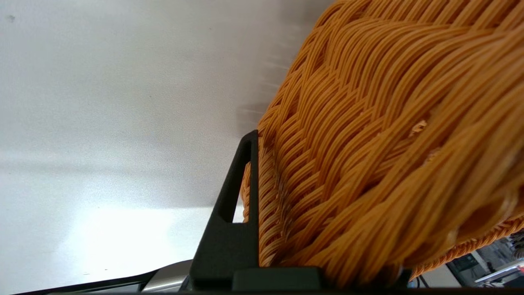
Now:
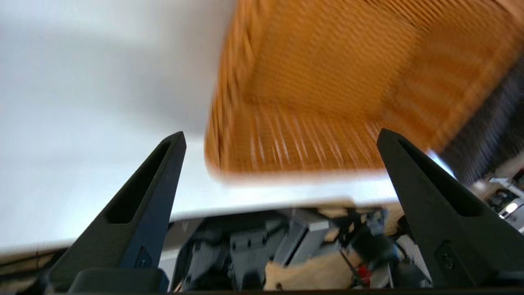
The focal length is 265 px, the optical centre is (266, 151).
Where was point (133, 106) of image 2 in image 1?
[141, 175]
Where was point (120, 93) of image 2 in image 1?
[123, 162]
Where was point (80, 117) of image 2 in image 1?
[65, 188]
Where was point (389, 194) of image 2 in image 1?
hidden
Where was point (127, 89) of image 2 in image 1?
[134, 157]
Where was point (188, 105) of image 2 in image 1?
[215, 171]
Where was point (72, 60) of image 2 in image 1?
[50, 128]
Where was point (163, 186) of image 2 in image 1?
on the gripper
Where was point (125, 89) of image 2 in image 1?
[131, 157]
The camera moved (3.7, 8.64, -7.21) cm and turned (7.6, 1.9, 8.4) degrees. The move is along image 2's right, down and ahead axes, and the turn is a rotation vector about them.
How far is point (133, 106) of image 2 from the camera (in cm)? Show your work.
In image 1: (141, 175)
Lens distortion: small
Without the rotation = (141, 175) rotated by (-7.6, -1.9, -8.4) degrees = (134, 231)
Disparity in y = 231 − 106 = 125 px
Pixels from centre = 231 − 151 = 80 px
Depth = (focal length × move down − pixels from centre × move ahead) ÷ disparity = (265 × 8.64 − 80 × (-7.21)) ÷ 125 = (2289.6 − (-576.8)) ÷ 125 = 2866.4 ÷ 125 = 22.9 cm
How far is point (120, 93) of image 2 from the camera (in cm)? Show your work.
In image 1: (123, 162)
Lens distortion: small
Without the rotation = (123, 162) rotated by (-7.6, -1.9, -8.4) degrees = (114, 220)
Disparity in y = 220 − 93 = 127 px
Pixels from centre = 220 − 151 = 69 px
Depth = (focal length × move down − pixels from centre × move ahead) ÷ disparity = (265 × 8.64 − 69 × (-7.21)) ÷ 127 = (2289.6 − (-497.49)) ÷ 127 = 2787.09 ÷ 127 = 21.9 cm
